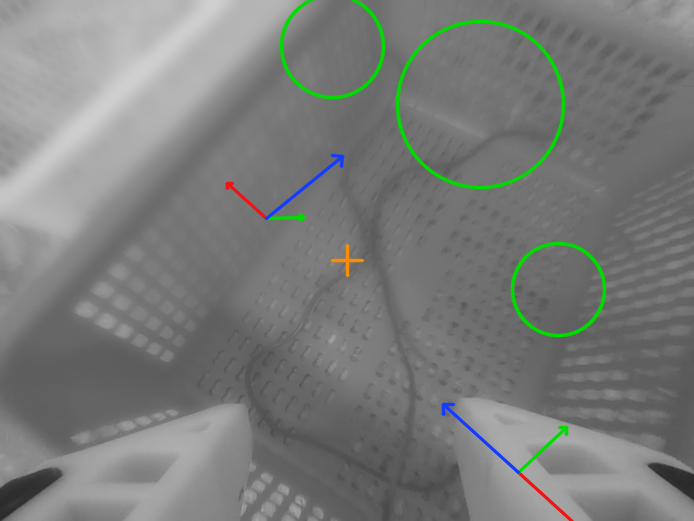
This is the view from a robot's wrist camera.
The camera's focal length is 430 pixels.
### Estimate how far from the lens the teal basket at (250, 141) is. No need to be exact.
23 cm

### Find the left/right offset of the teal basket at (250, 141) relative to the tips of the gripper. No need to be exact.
Left by 6 cm

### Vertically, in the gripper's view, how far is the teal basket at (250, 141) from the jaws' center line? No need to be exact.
Up by 3 cm

